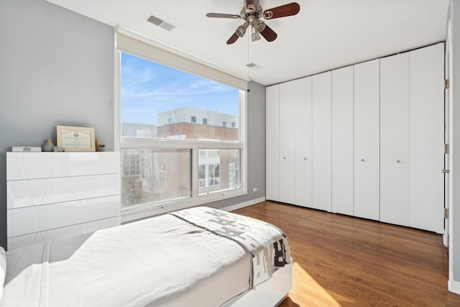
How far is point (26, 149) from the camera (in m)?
2.016
